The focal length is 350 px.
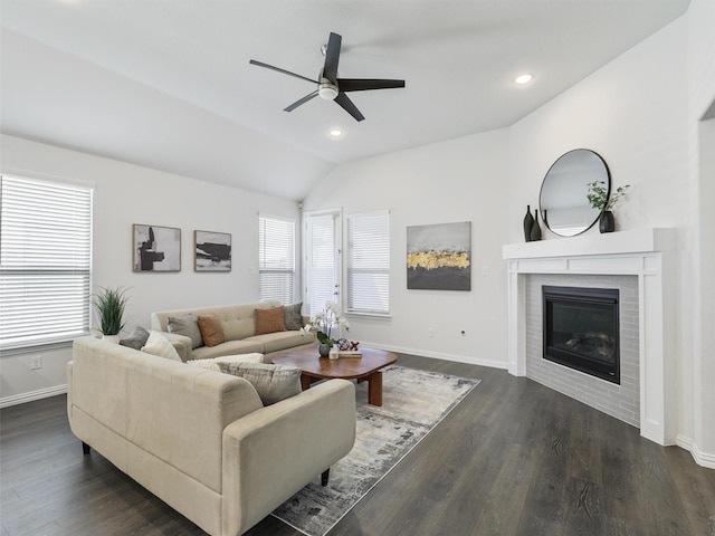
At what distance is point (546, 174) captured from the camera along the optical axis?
3988 mm

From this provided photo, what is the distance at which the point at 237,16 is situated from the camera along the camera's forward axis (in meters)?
2.62

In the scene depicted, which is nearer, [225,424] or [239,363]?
[225,424]

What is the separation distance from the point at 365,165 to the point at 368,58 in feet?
9.34

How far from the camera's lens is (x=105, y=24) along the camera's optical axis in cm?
271

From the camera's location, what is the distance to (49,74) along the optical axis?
3.18 metres

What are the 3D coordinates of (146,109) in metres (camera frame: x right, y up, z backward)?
(-2.35, 1.77, -3.88)

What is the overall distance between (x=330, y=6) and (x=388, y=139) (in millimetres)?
2678

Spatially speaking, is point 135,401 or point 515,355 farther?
point 515,355

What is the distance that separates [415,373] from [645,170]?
3158mm

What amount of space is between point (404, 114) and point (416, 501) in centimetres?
400

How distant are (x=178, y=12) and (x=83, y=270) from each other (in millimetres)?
3032

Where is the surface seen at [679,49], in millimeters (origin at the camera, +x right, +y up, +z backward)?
(2505, 1697, -2699)

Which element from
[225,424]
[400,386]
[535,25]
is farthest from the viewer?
[400,386]

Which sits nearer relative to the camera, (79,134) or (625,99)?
(625,99)

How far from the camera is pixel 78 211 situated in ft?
13.1

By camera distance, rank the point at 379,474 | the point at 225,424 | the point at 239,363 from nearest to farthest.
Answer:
the point at 225,424, the point at 239,363, the point at 379,474

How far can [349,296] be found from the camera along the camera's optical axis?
6.20 m

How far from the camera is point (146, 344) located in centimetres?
239

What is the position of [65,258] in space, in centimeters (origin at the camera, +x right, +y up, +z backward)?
(-327, 11, -389)

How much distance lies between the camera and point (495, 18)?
8.75 feet

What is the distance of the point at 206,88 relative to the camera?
371 centimetres

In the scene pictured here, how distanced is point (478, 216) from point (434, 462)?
3.47 m
